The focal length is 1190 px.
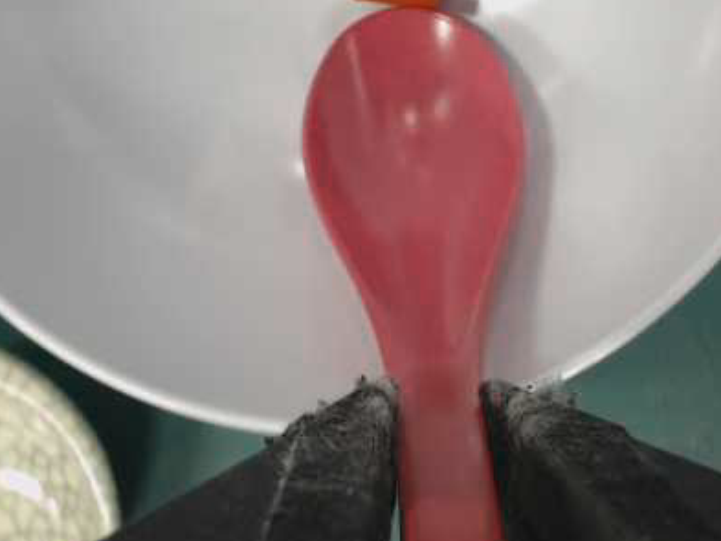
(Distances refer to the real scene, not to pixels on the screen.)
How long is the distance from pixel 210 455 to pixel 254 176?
0.245ft

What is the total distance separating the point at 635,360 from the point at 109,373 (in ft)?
0.38

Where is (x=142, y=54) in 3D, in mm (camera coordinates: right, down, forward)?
(-40, -40, 222)

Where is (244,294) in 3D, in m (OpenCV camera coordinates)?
(-0.020, 0.004, 0.211)

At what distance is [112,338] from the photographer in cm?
19.7

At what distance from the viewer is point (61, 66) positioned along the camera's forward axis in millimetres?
212

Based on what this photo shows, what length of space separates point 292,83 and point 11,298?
70mm

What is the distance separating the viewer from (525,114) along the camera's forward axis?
0.716ft

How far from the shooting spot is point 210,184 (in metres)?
0.22

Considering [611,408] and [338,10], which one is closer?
[338,10]

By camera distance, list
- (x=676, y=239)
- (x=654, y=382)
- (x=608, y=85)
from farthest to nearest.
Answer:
(x=654, y=382), (x=608, y=85), (x=676, y=239)

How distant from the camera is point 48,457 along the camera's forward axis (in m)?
0.26

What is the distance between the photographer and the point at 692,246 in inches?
7.22

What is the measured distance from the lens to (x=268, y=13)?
0.23m

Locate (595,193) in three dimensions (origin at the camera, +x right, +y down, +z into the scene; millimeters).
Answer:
(40, -13, 205)

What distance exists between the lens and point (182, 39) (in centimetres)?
22.5

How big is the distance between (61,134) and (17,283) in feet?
0.10

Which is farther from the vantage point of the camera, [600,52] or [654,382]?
[654,382]

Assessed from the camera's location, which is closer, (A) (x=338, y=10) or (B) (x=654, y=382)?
(A) (x=338, y=10)

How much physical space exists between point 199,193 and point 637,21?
0.08 m

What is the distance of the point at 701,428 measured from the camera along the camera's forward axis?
0.843ft

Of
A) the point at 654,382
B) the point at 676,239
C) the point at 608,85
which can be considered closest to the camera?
the point at 676,239
